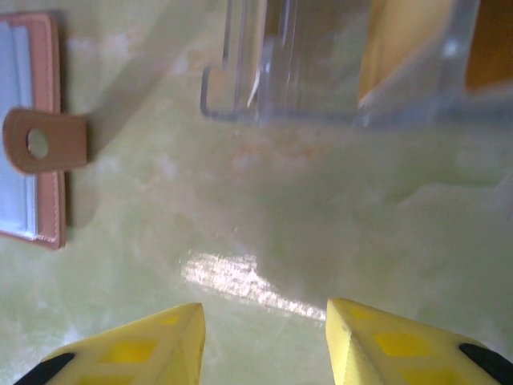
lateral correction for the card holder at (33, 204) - Left.
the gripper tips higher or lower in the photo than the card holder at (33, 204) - Lower.
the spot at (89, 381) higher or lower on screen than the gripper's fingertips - Lower.
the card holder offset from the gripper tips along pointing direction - 0.063 m.
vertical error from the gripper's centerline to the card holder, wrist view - 0.005 m up.
